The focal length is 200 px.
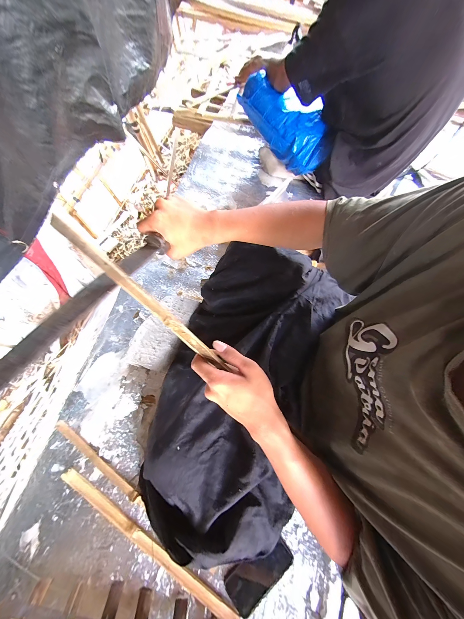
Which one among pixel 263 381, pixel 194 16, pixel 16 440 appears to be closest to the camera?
pixel 263 381

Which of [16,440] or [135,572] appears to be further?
[16,440]

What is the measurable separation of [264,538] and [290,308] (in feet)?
1.366

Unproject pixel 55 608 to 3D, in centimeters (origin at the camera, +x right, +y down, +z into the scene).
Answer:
(-36.4, 61.6, 41.9)

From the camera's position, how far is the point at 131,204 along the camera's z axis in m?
1.360

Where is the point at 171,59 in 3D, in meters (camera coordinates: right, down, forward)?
(-0.373, -1.546, 1.258)

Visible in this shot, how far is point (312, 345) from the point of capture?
44.2 centimetres

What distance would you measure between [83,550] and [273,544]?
44.7cm

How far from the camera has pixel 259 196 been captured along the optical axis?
2.698 ft

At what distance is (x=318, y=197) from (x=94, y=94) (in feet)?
3.144

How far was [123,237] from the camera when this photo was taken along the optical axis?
1350mm

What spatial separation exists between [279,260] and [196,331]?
29.2 cm

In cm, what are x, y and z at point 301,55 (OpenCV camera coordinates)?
(18.3, -67.1, 53.8)

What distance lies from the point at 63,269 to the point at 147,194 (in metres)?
0.776

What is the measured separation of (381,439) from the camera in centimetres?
22.8

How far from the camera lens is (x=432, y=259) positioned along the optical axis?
210mm

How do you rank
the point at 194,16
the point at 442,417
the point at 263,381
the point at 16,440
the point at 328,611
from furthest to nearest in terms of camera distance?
the point at 194,16, the point at 16,440, the point at 328,611, the point at 263,381, the point at 442,417

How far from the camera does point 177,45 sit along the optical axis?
1238 mm

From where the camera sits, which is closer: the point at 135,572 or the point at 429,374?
the point at 429,374

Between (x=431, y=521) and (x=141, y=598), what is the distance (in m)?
0.653

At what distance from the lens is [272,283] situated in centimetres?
49.3

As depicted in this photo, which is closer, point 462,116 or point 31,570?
point 31,570

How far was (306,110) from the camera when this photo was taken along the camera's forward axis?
0.647 m
